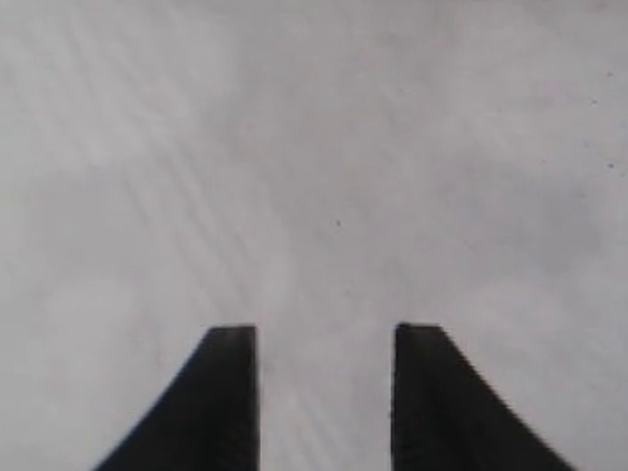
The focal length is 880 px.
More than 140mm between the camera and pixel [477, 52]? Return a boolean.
true

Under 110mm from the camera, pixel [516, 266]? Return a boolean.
false

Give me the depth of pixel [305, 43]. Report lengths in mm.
285mm

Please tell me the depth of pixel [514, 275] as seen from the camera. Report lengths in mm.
270mm

